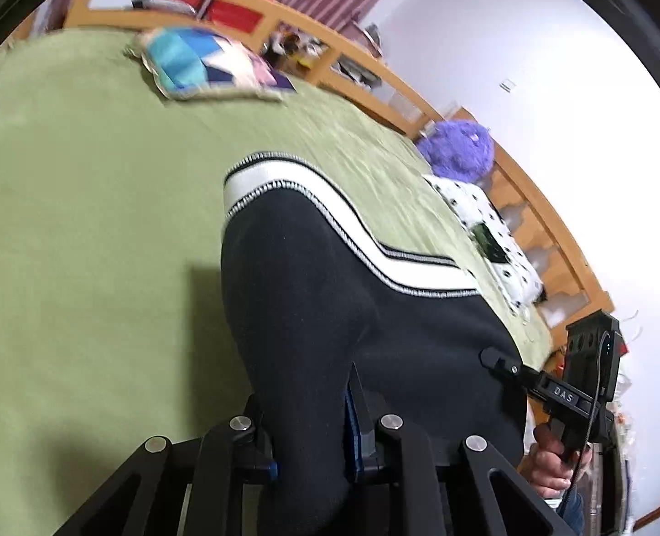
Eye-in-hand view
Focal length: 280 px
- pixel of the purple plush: (x=460, y=149)
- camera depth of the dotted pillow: 43.0 inches
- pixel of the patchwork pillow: (x=209, y=67)
